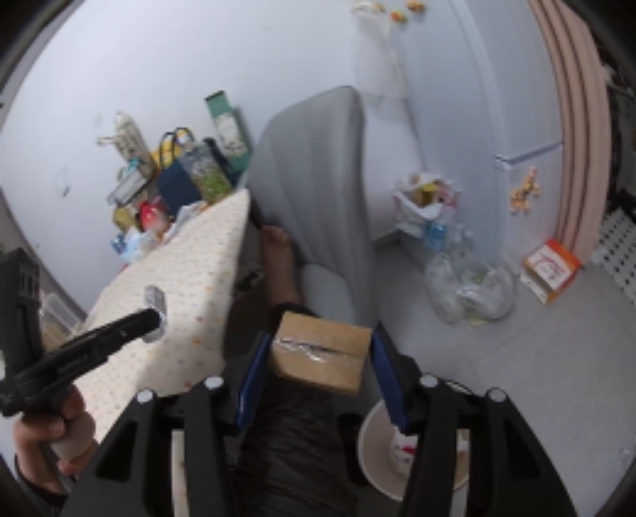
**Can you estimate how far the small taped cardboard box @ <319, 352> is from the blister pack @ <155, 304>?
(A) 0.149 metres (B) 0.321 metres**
(A) 0.149 metres

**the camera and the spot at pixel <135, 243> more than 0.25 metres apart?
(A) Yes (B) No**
(A) Yes

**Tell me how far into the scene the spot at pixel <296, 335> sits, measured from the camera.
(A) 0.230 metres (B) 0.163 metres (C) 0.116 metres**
(C) 0.116 metres

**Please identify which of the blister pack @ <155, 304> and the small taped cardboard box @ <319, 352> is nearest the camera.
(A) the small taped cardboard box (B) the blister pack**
(A) the small taped cardboard box

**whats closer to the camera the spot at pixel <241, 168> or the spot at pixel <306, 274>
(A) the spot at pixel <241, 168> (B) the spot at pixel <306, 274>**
(B) the spot at pixel <306, 274>

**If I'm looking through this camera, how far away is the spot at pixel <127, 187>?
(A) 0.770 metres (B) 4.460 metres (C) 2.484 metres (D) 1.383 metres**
(A) 0.770 metres

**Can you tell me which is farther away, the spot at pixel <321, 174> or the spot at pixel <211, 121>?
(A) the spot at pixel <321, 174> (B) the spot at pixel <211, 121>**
(B) the spot at pixel <211, 121>

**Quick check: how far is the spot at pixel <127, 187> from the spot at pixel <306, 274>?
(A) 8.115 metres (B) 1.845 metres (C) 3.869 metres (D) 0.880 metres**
(D) 0.880 metres

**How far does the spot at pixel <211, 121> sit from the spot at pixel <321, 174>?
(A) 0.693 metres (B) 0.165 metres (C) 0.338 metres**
(A) 0.693 metres

